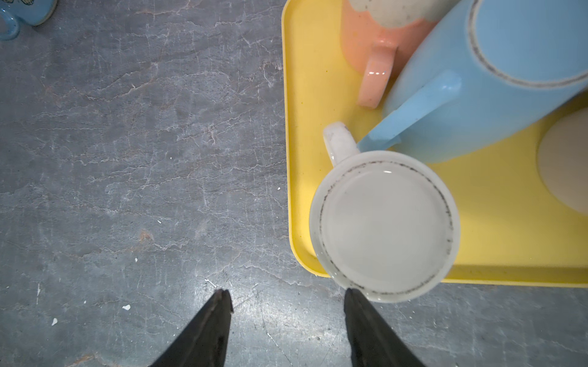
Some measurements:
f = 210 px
the yellow plastic tray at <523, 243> sideways correction ... 7.6 inches to the right
L/R of the cream-and-peach mug at <384, 27> w.r.t. gripper ... right
the yellow plastic tray ahead of fingertips along the gripper's axis ... 2.5 inches
